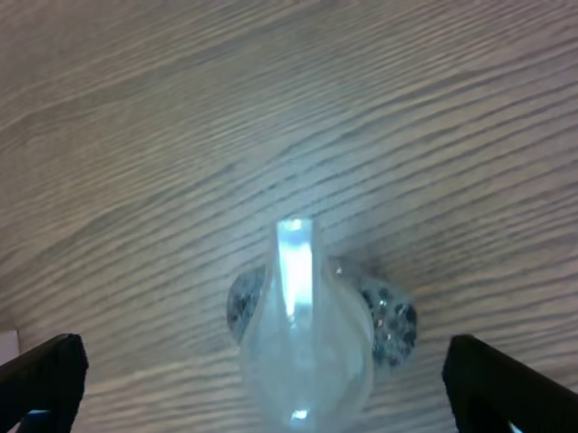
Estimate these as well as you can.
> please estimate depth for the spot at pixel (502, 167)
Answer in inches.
about 10 inches
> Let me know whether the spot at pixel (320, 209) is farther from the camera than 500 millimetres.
no
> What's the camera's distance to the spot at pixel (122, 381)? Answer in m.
about 0.28 metres
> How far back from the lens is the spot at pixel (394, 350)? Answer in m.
about 0.16 metres
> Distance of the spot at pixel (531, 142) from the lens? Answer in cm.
about 25 centimetres
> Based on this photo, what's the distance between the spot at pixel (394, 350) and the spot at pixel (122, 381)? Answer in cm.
about 21 centimetres
